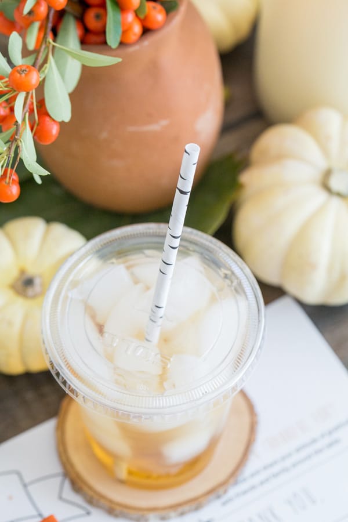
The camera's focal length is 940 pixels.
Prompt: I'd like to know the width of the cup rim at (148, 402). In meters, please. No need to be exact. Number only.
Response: 0.10

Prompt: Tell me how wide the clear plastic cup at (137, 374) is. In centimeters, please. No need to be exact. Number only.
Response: 10

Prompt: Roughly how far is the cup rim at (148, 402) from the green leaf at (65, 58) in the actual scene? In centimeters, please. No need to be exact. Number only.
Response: 16

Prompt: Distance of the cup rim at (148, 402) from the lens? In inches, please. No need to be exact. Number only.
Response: 16

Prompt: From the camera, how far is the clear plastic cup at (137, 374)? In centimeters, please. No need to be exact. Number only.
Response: 42

